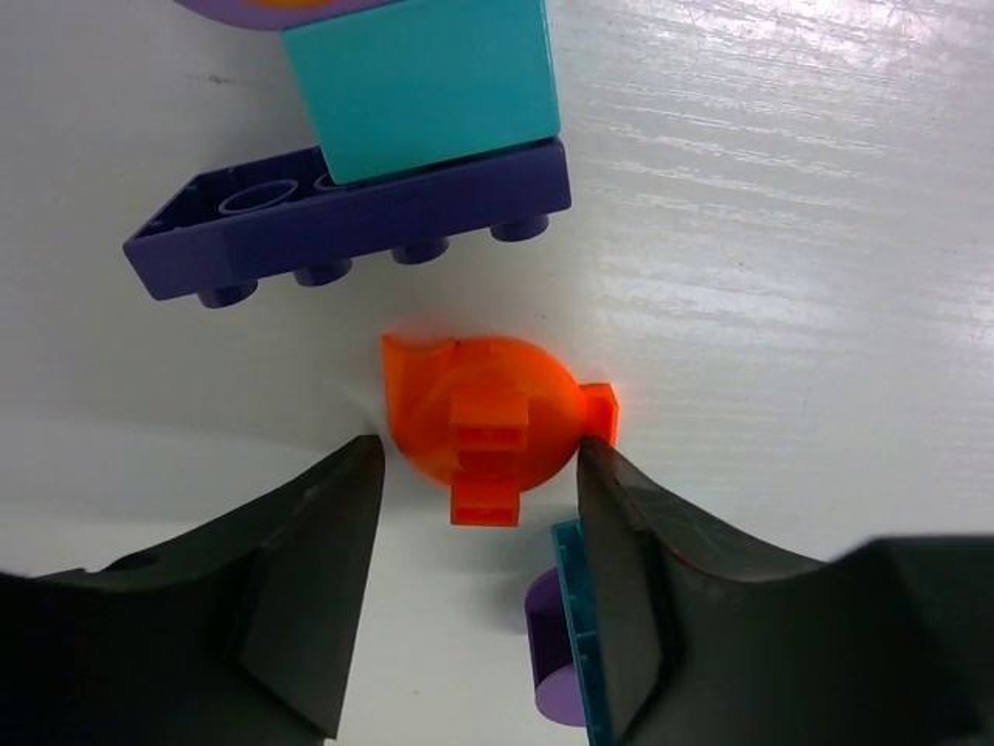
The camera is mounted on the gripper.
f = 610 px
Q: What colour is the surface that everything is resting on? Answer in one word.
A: White
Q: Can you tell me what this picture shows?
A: Two dark gripper fingers are positioned around a rounded orange plastic piece on a pale surface, with teal, dark blue and purple toy-like pieces nearby.
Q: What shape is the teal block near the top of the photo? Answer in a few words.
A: Roughly rectangular
Q: Compute the distance from the fingertips to the spot at pixel (344, 233).
A: Approx. 3.0 in.
